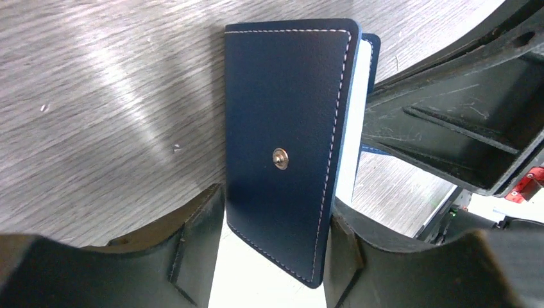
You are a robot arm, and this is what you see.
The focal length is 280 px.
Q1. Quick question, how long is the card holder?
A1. 0.105 m

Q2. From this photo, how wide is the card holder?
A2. 0.065 m

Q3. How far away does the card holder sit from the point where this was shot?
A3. 0.103 m

